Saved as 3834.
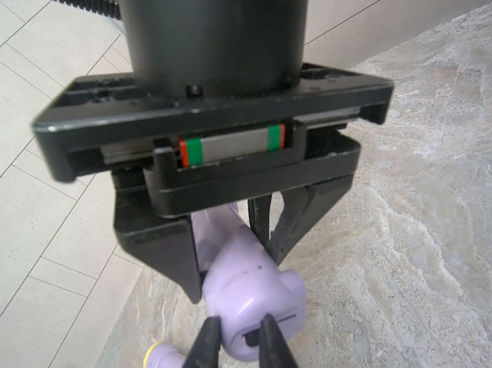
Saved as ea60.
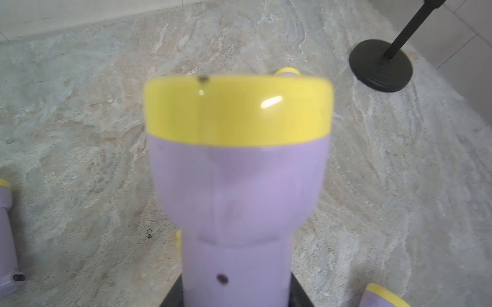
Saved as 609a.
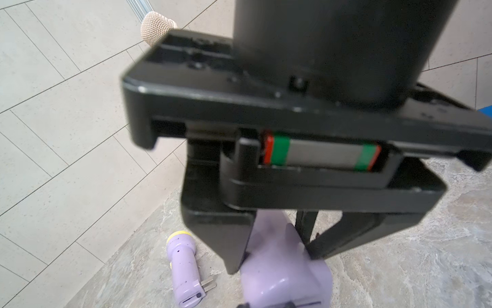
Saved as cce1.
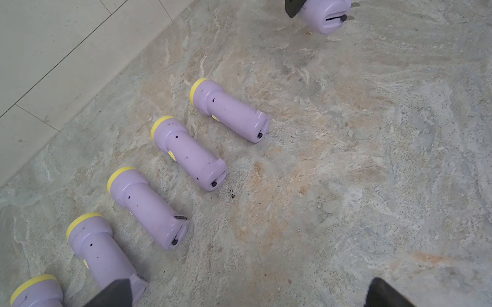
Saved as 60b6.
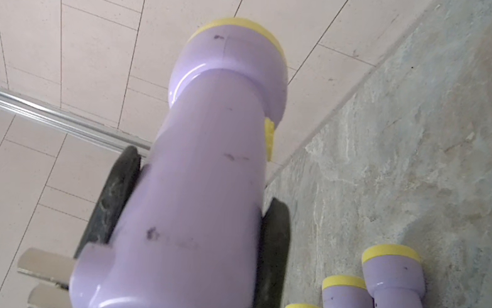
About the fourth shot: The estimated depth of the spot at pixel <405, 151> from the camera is 25.2 centimeters.
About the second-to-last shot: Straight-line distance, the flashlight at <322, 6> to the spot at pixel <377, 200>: 19.2 centimeters.
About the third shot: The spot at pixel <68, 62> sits 55.5 centimeters from the camera.
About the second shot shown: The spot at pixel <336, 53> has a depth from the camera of 41.3 centimeters.
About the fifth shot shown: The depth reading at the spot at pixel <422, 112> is 48.3 centimeters.
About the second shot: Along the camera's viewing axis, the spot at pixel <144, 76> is 33.5 centimeters out.
